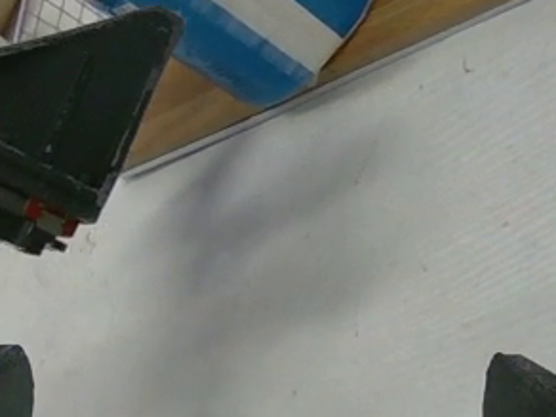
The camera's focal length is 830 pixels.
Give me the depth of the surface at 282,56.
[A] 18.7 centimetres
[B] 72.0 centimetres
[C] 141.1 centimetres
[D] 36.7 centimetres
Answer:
[D]
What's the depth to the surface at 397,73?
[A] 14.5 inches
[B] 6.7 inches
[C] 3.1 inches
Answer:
[A]
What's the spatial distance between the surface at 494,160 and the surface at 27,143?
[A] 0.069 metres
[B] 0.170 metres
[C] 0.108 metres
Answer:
[B]
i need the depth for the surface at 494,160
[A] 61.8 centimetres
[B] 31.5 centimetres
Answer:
[B]
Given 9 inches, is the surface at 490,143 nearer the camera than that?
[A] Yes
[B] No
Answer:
[B]
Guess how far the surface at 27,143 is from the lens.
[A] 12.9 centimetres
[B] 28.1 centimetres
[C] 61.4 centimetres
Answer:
[B]
